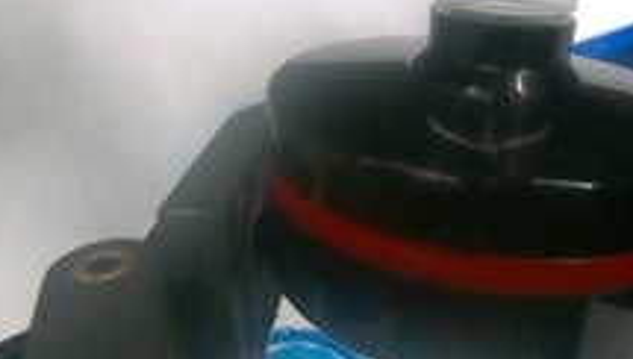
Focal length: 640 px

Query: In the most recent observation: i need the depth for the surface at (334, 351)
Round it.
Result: 17 cm.
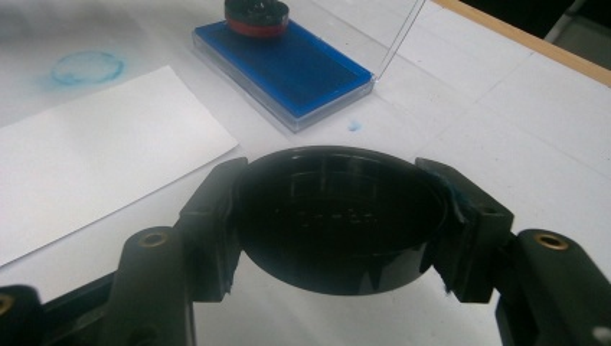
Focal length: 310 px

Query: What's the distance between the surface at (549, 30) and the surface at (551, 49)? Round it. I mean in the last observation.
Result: 127 cm.
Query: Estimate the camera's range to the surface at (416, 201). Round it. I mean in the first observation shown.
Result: 6 cm.
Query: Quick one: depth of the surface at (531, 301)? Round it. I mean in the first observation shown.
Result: 6 cm.
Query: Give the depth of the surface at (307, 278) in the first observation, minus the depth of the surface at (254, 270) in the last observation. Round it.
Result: -8 cm.
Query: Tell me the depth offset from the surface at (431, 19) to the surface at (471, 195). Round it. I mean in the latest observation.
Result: -29 cm.
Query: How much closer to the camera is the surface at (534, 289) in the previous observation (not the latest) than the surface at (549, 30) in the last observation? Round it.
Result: 127 cm.
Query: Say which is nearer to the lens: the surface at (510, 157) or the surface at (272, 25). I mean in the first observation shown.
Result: The surface at (510, 157).
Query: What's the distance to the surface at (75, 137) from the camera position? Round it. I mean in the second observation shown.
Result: 20 cm.
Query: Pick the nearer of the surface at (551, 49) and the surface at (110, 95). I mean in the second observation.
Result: The surface at (110, 95).
